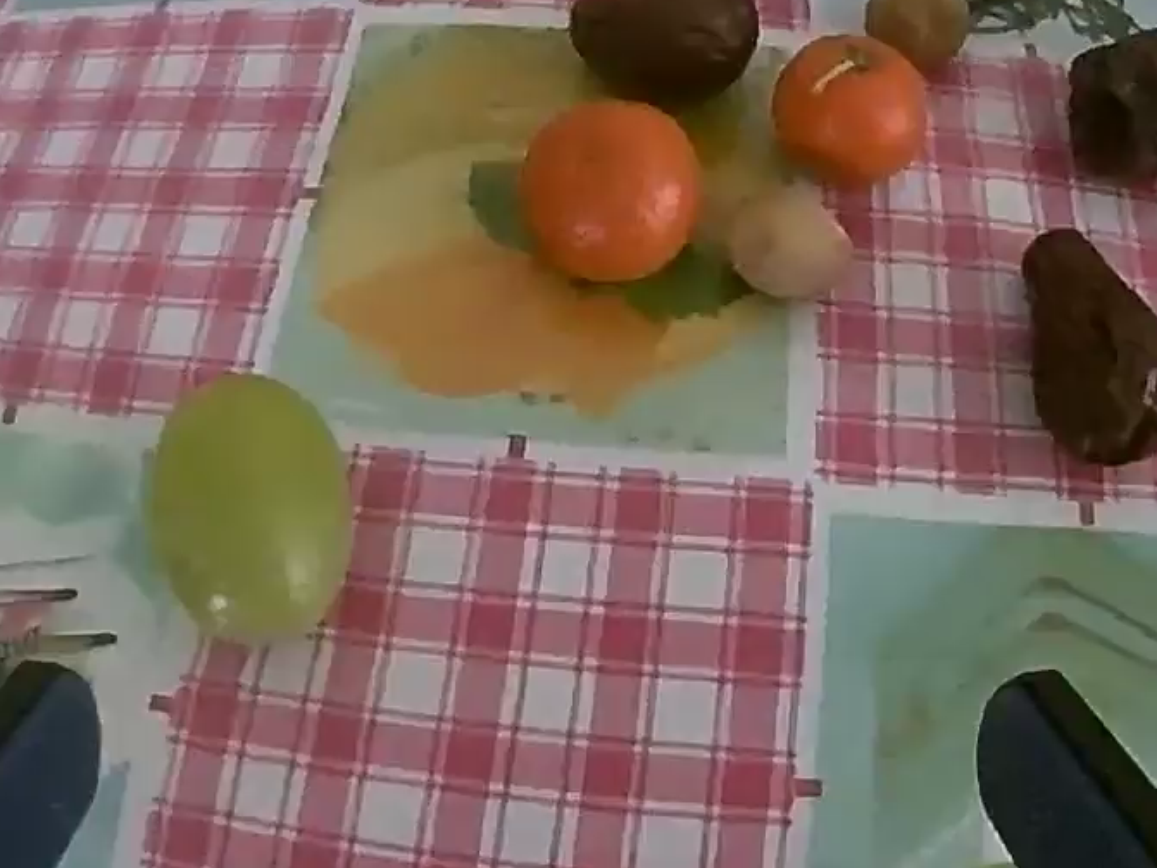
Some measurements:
<question>In terms of the image's left and right, which way does the green fruit at column 247, row 482 go to reach the orange at column 611, row 178?</question>
<answer>right</answer>
<question>If the robot picked up the orange at column 611, row 178, which way would it have to carry it in the image to reach the green fruit at column 247, row 482, down or up?</question>
<answer>down</answer>
<question>is the orange at column 611, row 178 too wide for a gripper opening of 2 cm? Reply YES or NO.</question>
<answer>YES</answer>
